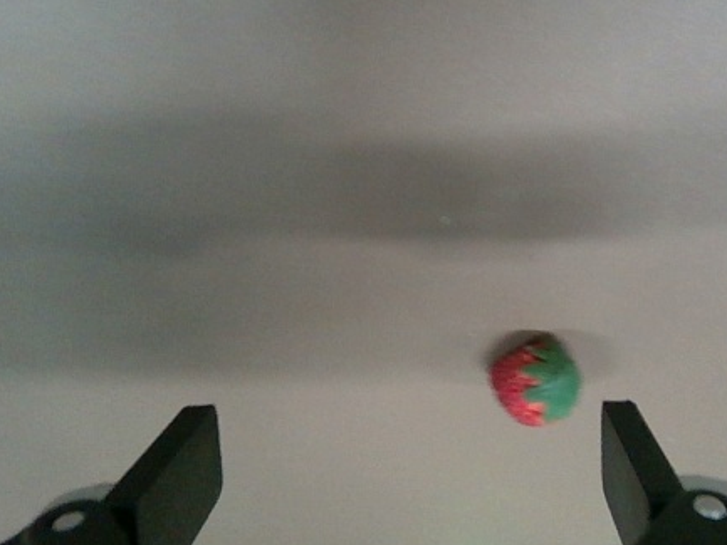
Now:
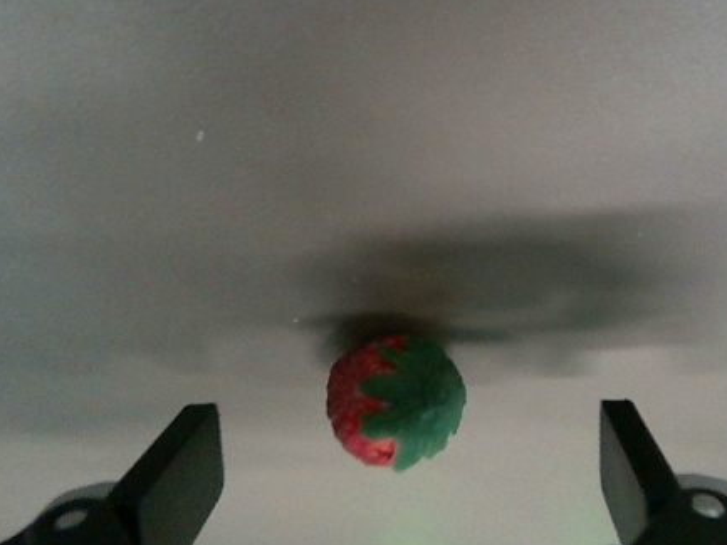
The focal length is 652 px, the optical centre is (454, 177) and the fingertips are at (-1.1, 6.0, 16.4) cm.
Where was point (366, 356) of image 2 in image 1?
[524, 352]
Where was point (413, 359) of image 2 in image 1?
[553, 356]
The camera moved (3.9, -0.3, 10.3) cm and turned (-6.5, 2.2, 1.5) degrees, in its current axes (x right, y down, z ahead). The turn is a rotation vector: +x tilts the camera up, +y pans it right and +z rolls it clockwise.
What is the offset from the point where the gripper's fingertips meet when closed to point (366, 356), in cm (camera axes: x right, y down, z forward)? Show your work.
Same point in image 1: (524, 352)
Lens distortion: small
Without the rotation = (524, 352) rotated by (6.5, -2.2, -1.5) degrees = (501, 273)
Shift in x = 501 - 366 = 135 px
Pixels from centre = 501 - 454 = 47 px
Depth = (focal length · move right - pixels from centre · move ahead) / shift = (652 · 3.9 - 47 · 10.3) / 135 = (2542.8 - 484.1) / 135 = 2058.7 / 135 = 15.2 cm
Right of the camera = (x - centre x) · depth / focal length = (366 - 454) · 15.2 / 652 = -2.1 cm
Down from the camera = (y - centre y) · depth / focal length = (356 - 177) · 15.2 / 652 = 4.2 cm
Offset = (right, down, depth) - fingertips = (-2.1, 4.2, 15.2) - (-1.1, 6.0, 16.4) = (-1.0, -1.8, -1.2) cm
Between the fingers? no
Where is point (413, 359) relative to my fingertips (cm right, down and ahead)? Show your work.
Same point in image 1: (553, 356)
Lens distortion: small
Without the rotation = (553, 356) rotated by (6.5, -2.2, -1.5) degrees = (529, 276)
Shift in x = 529 - 413 = 116 px
Pixels from centre = 529 - 454 = 75 px
Depth = (focal length · move right - pixels from centre · move ahead) / shift = (652 · 3.9 - 75 · 10.3) / 116 = (2542.8 - 772.5) / 116 = 1770.3 / 116 = 15.3 cm
Right of the camera = (x - centre x) · depth / focal length = (413 - 454) · 15.3 / 652 = -1.0 cm
Down from the camera = (y - centre y) · depth / focal length = (359 - 177) · 15.3 / 652 = 4.3 cm
Offset = (right, down, depth) - fingertips = (-1.0, 4.3, 15.3) - (-1.1, 6.0, 16.4) = (0.1, -1.7, -1.1) cm
Between the fingers? maybe
